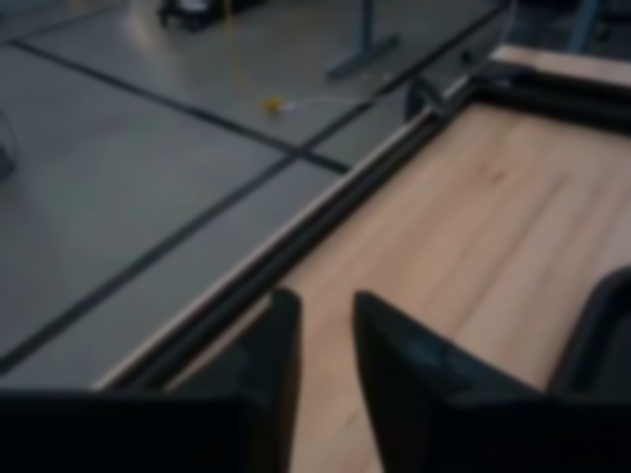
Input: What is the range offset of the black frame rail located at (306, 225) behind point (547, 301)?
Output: Approx. 0.059 metres
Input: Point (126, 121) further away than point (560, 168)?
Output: Yes
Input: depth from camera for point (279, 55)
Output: Approx. 3.016 metres
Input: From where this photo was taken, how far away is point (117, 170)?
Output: Approx. 2.090 metres
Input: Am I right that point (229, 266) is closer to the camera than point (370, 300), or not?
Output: No
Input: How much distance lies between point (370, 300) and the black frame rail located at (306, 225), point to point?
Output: Approx. 0.267 metres
